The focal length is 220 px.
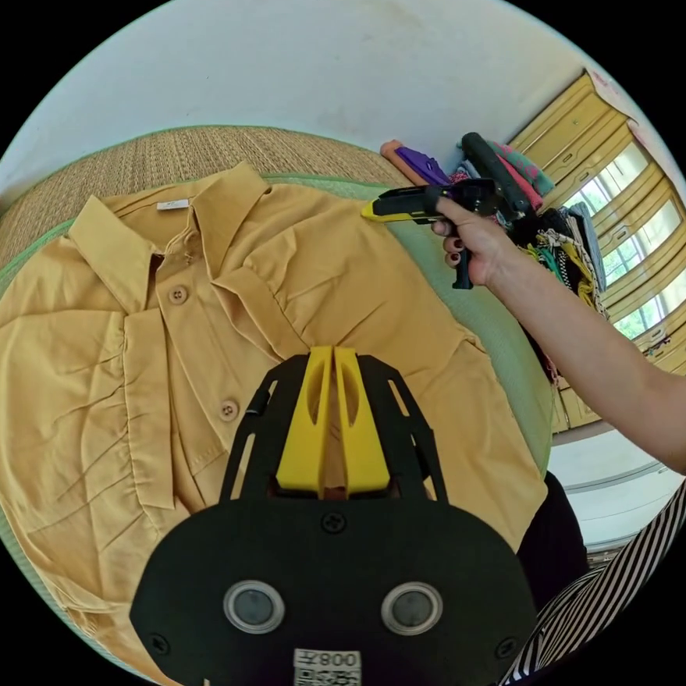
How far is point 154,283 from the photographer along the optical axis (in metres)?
0.163

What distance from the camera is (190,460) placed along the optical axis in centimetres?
13.1

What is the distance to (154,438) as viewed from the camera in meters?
0.121

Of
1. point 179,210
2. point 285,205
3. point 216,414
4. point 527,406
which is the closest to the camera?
point 216,414

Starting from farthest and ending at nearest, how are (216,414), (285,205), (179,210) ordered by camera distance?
(285,205)
(179,210)
(216,414)

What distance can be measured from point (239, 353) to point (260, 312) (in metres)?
0.044

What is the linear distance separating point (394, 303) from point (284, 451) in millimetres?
261

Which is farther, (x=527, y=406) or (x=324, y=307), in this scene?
(x=527, y=406)

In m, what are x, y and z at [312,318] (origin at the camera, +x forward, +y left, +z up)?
(0.228, 0.032, 0.026)

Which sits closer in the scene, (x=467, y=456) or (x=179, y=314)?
(x=179, y=314)

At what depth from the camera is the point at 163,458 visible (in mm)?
117

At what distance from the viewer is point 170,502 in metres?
0.104

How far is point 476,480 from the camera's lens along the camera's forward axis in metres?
0.250

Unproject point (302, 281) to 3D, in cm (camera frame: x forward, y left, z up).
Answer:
(23.8, 4.5, 6.9)

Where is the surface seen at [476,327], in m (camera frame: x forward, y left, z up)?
(0.416, -0.283, 0.036)

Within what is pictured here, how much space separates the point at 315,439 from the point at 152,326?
0.616ft

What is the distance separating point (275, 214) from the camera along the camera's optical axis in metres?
0.260

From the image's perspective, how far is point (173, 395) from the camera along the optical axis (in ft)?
0.477

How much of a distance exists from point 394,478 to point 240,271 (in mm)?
220

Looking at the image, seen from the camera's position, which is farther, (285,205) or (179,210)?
(285,205)

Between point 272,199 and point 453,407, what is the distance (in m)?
0.392

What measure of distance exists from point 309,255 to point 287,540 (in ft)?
0.891

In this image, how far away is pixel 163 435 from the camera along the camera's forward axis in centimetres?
12.5
